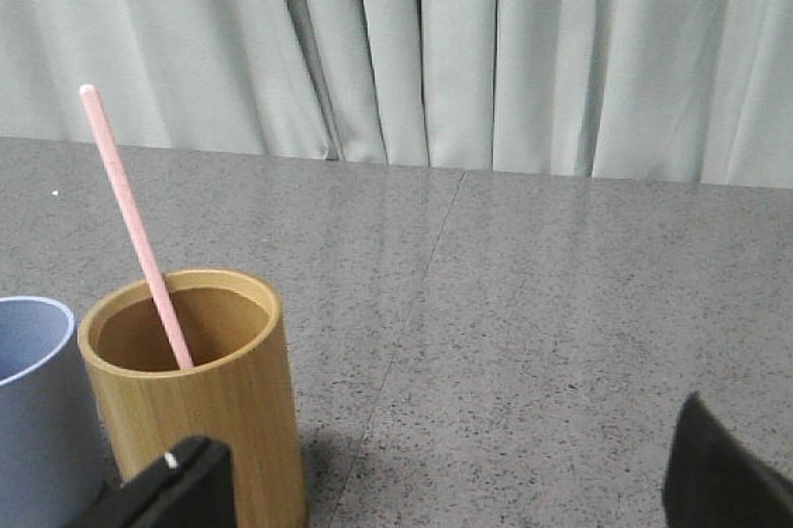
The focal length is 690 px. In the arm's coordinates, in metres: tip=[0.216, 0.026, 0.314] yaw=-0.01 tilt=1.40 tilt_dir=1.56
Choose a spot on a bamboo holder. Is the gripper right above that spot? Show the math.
Bamboo holder: pixel (234, 399)
Going straight down, the gripper lands: below the image
Gap right in the image: about -0.087 m
Gap up in the image: about 0.136 m
Image right, in the arm's axes = (cos(yaw), sin(yaw)) = (cos(-0.01), sin(-0.01)) = (1.000, -0.010)
Image up, in the arm's axes = (-sin(yaw), cos(yaw)) = (0.010, 1.000)
Move = gap right * image right + gap up * image up = -0.087 * (1.000, -0.010) + 0.136 * (0.010, 1.000) = (-0.086, 0.137) m
Target = tip + move = (0.216, 0.026) + (-0.086, 0.137) = (0.130, 0.163) m
Distance to move = sqrt((-0.086)^2 + 0.137^2) = 0.162 m
Lined up (within 0.02 m)? 0.162 >= 0.02, so no
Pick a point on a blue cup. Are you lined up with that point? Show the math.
Blue cup: pixel (44, 437)
Going straight down, the gripper lands: below the image
Gap right in the image: about -0.189 m
Gap up in the image: about 0.161 m
Image right, in the arm's axes = (cos(yaw), sin(yaw)) = (cos(-0.01), sin(-0.01)) = (1.000, -0.010)
Image up, in the arm's axes = (-sin(yaw), cos(yaw)) = (0.010, 1.000)
Move = gap right * image right + gap up * image up = -0.189 * (1.000, -0.010) + 0.161 * (0.010, 1.000) = (-0.187, 0.163) m
Target = tip + move = (0.216, 0.026) + (-0.187, 0.163) = (0.029, 0.189) m
Distance to move = sqrt((-0.187)^2 + 0.163^2) = 0.248 m
Lined up (within 0.02 m)? 0.248 >= 0.02, so no
